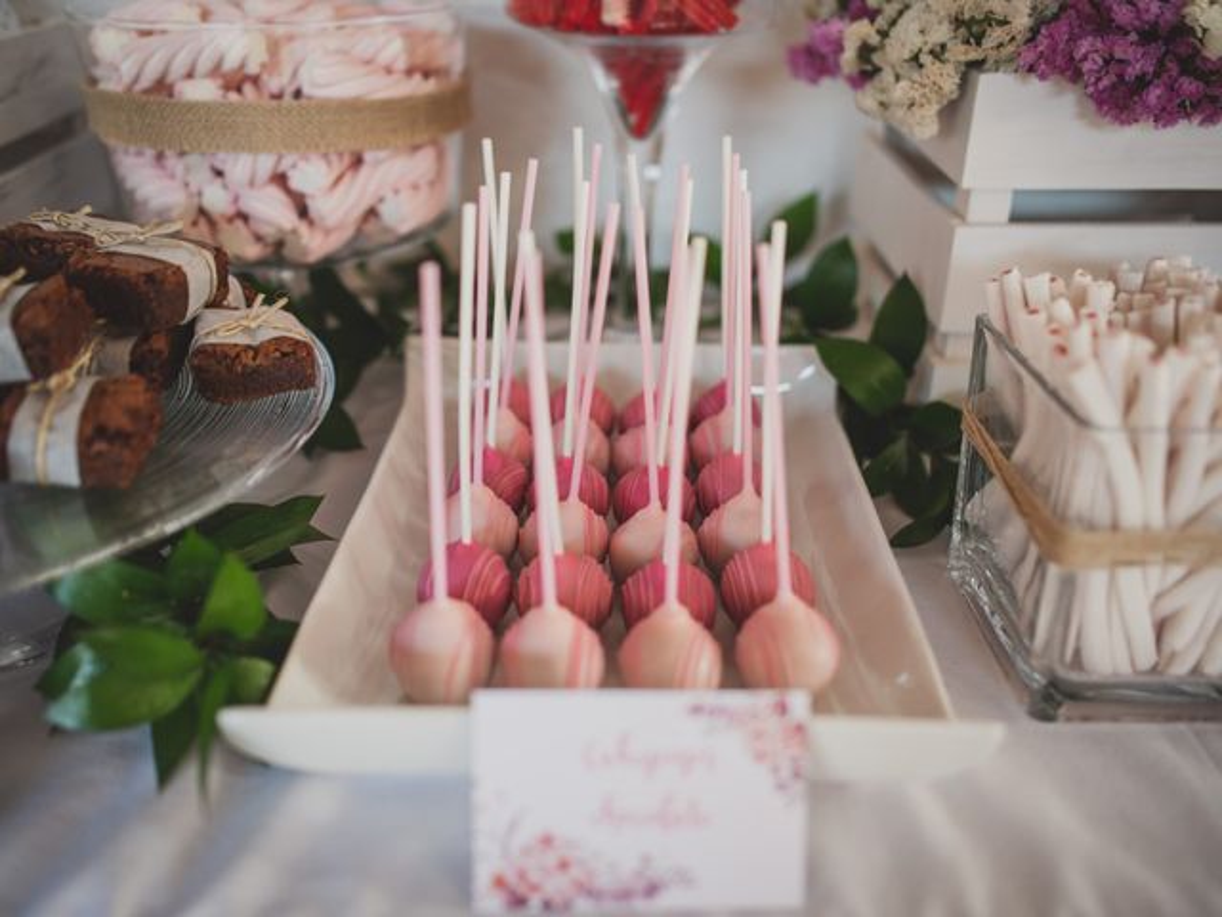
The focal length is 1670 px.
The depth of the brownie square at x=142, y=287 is 64.2 centimetres.
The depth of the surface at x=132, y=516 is 57.0 centimetres.
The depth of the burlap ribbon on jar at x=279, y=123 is 75.9 centimetres.
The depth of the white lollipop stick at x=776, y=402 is 58.3 centimetres.
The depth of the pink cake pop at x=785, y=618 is 58.5 centimetres.
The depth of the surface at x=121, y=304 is 64.6 centimetres.
